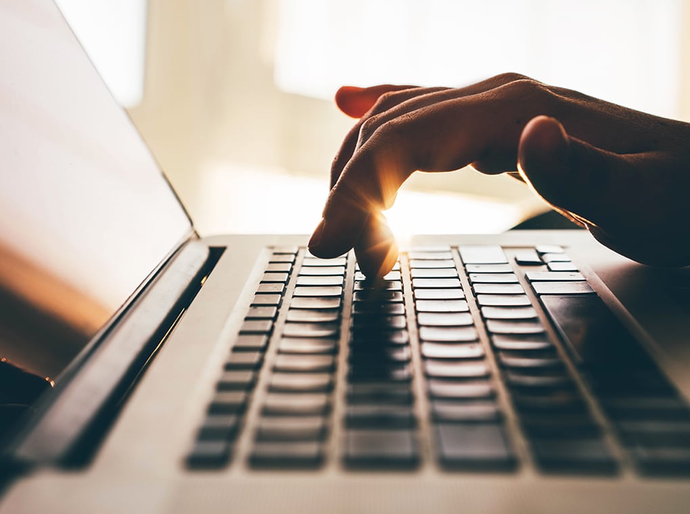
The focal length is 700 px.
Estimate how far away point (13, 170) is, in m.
0.190
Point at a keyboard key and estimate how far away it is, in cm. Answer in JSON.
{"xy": [574, 455], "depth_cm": 13.5}
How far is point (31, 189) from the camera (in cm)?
19.5
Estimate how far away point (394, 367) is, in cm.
16.2
